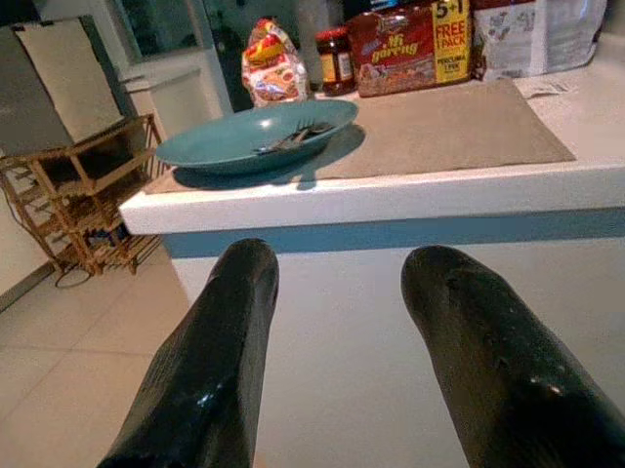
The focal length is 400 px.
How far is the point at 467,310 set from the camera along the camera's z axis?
7.2 cm

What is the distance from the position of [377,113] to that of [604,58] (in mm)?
302

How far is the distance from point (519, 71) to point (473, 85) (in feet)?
0.21

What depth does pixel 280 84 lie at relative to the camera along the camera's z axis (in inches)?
25.64

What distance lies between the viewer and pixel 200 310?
0.223 feet

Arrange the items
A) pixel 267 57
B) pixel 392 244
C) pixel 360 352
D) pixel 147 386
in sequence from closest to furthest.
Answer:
pixel 147 386, pixel 392 244, pixel 360 352, pixel 267 57

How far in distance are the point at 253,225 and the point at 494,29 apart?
1.441ft

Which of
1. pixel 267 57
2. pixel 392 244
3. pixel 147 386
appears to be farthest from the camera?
pixel 267 57

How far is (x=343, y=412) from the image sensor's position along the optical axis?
537 mm

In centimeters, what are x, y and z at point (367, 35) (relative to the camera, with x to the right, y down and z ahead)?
(8.4, -29.2, 59.7)

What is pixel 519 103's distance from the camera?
0.45m

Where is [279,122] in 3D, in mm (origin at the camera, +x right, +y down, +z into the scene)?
(-42, -142, 528)

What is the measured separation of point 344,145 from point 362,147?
1.06 inches

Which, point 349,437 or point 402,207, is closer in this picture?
point 402,207

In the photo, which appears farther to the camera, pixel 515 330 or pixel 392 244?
pixel 392 244

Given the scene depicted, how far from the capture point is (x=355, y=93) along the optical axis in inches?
27.45

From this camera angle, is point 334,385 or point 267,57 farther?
point 267,57

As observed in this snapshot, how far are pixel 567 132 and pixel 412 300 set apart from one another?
0.35 metres

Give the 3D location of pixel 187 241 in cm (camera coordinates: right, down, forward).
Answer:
(-13.1, 1.3, 41.9)

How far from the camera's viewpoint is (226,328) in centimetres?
6.4

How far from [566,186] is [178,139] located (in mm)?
411

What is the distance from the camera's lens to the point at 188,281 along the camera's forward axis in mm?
459

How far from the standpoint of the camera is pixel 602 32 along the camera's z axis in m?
0.54
